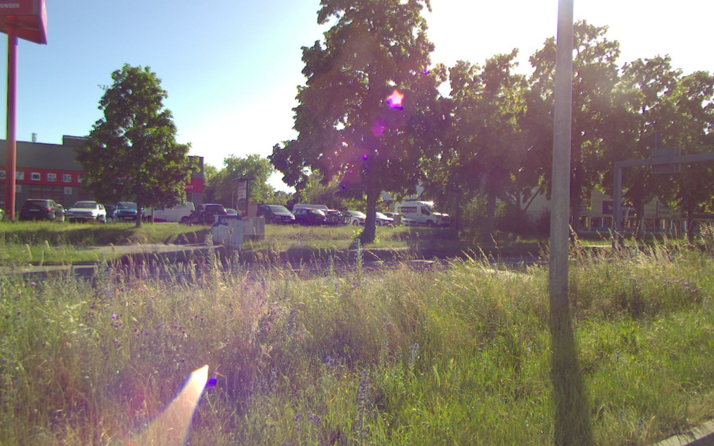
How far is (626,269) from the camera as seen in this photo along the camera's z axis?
8.04 meters

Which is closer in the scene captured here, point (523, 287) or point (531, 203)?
point (523, 287)

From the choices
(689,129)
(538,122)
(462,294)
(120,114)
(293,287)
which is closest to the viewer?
(293,287)

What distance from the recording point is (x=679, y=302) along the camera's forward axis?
7.19 metres

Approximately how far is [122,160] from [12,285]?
23408mm

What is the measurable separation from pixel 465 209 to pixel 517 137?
18.6m

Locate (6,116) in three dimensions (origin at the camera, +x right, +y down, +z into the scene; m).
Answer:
(-21.46, -6.27, 27.39)

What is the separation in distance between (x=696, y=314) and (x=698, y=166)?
150 ft

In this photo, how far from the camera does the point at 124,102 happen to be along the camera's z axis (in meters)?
26.4

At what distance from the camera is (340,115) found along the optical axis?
26135 mm

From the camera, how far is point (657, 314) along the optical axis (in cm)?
551

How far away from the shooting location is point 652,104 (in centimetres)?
4434

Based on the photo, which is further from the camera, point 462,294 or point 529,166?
point 529,166

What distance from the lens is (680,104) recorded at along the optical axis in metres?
49.0

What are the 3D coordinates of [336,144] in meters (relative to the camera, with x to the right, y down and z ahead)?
(-1.17, -4.25, 26.62)

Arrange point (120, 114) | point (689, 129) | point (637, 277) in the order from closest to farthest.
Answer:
point (637, 277) < point (120, 114) < point (689, 129)

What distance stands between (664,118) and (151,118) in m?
42.8

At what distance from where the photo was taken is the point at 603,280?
744cm

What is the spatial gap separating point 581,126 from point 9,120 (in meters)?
37.9

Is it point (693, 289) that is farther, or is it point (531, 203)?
point (531, 203)

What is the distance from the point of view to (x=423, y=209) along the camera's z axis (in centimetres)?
4288

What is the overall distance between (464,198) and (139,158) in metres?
32.5

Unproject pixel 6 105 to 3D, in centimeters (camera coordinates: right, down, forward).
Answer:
(-2150, -693, 2742)
